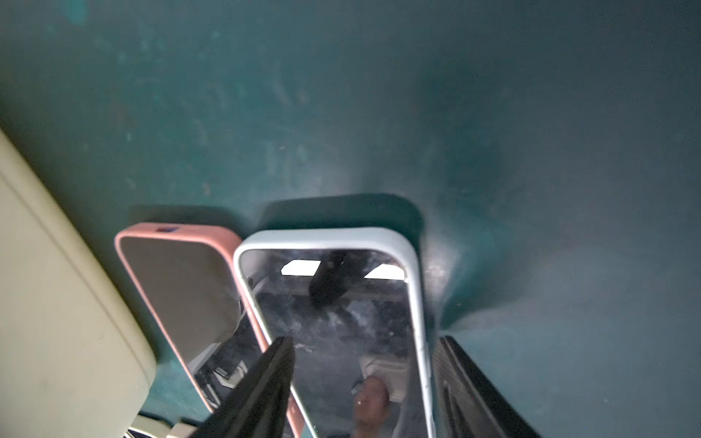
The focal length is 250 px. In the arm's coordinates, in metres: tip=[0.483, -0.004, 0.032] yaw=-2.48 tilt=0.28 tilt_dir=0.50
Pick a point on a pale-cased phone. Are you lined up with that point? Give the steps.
Pale-cased phone: at (333, 303)
Spot straight below the gripper: (363, 337)
Offset right in the image ~ -0.013 m
Offset up in the image ~ 0.015 m
Image right, in the arm's axes = (cos(yaw), sin(yaw)) = (cos(-2.48), sin(-2.48)) = (-0.789, -0.614)
Image up, in the arm's axes = (-sin(yaw), cos(yaw)) = (0.614, -0.789)
Move = offset right * image right + offset up * image up = -0.013 * (-0.789, -0.614) + 0.015 * (0.614, -0.789) = (0.019, -0.004) m
New position = tip + move = (0.483, -0.004) + (0.019, -0.004) = (0.502, -0.008) m
Length of the move = sqrt(0.019**2 + (-0.004)**2) = 0.019 m
Lined up (within 0.02 m)? 0.019 < 0.02, so yes
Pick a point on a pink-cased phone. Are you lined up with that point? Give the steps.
Pink-cased phone: at (182, 287)
Spot straight below the gripper: (363, 337)
Offset right in the image ~ -0.096 m
Offset up in the image ~ 0.000 m
Image right, in the arm's axes = (cos(yaw), sin(yaw)) = (cos(-2.48), sin(-2.48)) = (-0.789, -0.614)
Image up, in the arm's axes = (-sin(yaw), cos(yaw)) = (0.614, -0.789)
Move = offset right * image right + offset up * image up = -0.096 * (-0.789, -0.614) + 0.000 * (0.614, -0.789) = (0.076, 0.059) m
New position = tip + move = (0.483, -0.004) + (0.076, 0.059) = (0.559, 0.055) m
Length of the move = sqrt(0.076**2 + 0.059**2) = 0.096 m
Lined up (within 0.02 m)? 0.096 >= 0.02, so no
